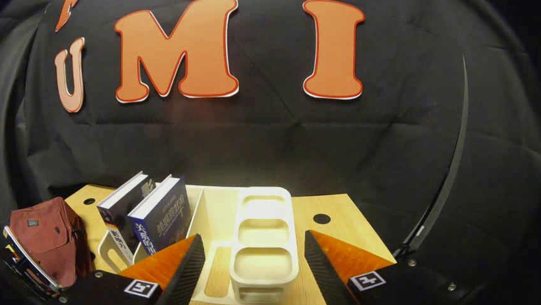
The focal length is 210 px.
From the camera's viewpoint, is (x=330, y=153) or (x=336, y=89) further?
(x=330, y=153)

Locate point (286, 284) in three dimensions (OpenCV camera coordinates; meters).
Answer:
(0.029, 0.202, 0.222)

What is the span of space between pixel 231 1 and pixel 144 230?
0.534 meters

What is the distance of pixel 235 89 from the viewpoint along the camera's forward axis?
0.435m

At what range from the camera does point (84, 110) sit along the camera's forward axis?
1.422ft

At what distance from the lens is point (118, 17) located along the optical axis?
12.24 inches

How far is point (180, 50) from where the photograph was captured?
37.7cm

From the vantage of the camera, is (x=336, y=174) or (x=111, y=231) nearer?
(x=111, y=231)

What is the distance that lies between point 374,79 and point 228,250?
60.4 centimetres

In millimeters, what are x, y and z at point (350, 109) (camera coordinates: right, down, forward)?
(208, -124, 487)

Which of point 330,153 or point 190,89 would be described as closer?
point 190,89

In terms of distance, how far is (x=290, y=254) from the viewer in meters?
0.260

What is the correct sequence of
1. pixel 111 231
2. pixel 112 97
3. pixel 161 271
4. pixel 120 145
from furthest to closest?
pixel 120 145 → pixel 112 97 → pixel 111 231 → pixel 161 271

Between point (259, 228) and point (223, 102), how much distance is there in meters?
0.319

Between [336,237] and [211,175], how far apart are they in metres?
0.406

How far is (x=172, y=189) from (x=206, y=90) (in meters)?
0.265

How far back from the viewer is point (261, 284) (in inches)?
8.51

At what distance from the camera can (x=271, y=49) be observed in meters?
0.399

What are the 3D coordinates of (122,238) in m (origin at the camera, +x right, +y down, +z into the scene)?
(-0.233, 0.163, 0.234)

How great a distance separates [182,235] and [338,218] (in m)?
0.428

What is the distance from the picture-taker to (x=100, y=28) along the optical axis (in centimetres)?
31.2

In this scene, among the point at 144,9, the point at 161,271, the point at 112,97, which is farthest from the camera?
the point at 112,97

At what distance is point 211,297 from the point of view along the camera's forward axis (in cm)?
28.4
